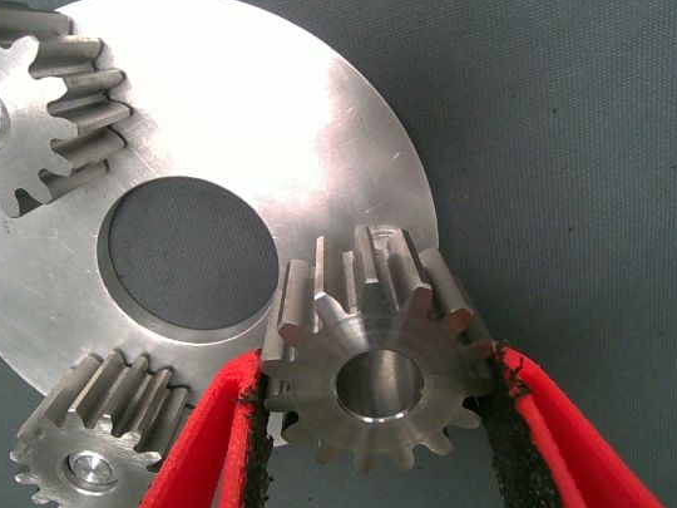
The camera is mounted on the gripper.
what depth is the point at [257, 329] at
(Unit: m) 0.14 meters
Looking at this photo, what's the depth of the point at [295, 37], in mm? 111 millimeters
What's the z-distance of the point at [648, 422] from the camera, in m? 0.16 meters
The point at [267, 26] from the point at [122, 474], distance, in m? 0.12 meters
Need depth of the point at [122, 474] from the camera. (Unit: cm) 13 centimeters
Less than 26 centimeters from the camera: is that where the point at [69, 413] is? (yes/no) yes
